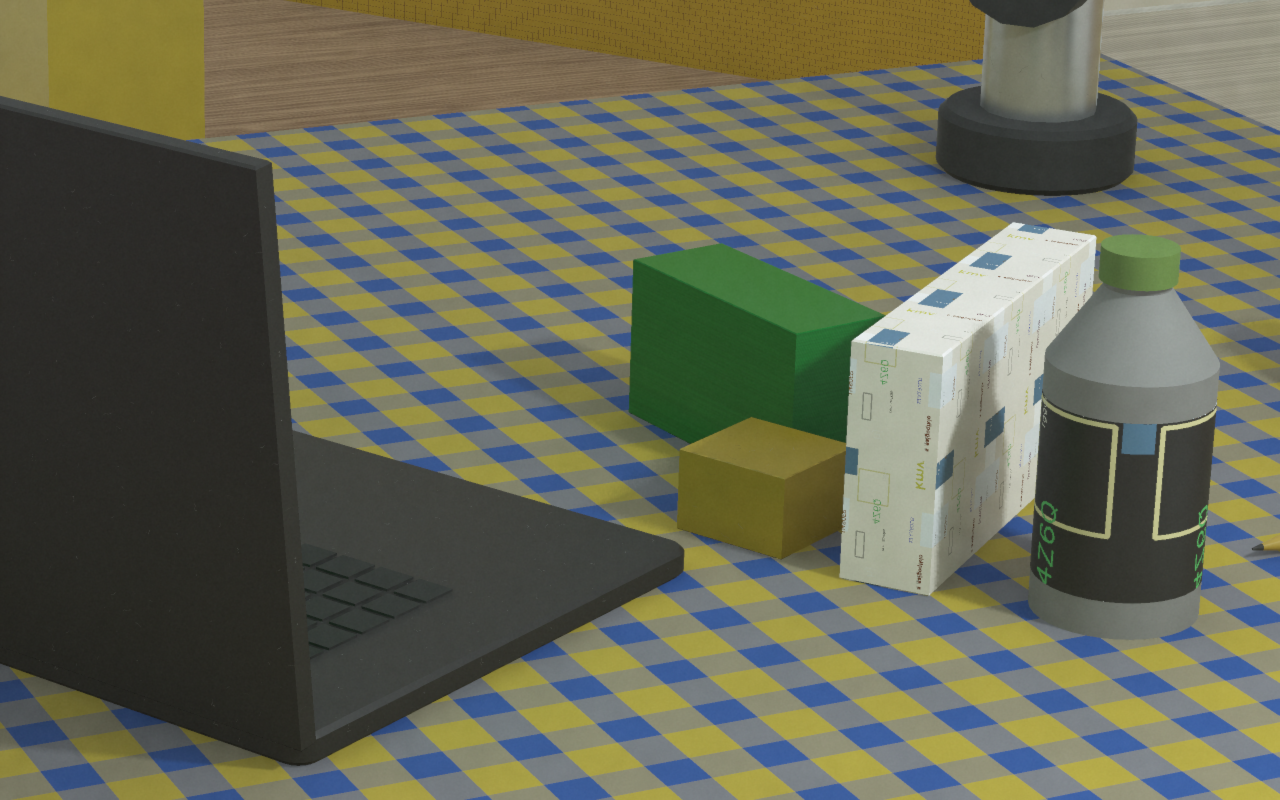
1. Is the box at (954, 407) or the surface at (1234, 408) the nearer one? Tell me briefly.
The closer one is the box at (954, 407).
2. Between the surface at (164, 127) and the block at (762, 487), which is further from where the shot was taken? Tell me briefly.
The surface at (164, 127) is more distant.
3. Depth of the surface at (973, 79) from the viewer in m? Round it. Tell me briefly.
Close to 2.2 m.
4. Depth-wise, how much farther is the surface at (348, 310) than the bottle at (1125, 454) in m? Round it. Tell me briefly.
It's 0.4 m deeper.
5. Where along the depth axis is the surface at (825, 303), counting from the camera in m? Round it. Tell me briefly.
Roughly 1.6 m.
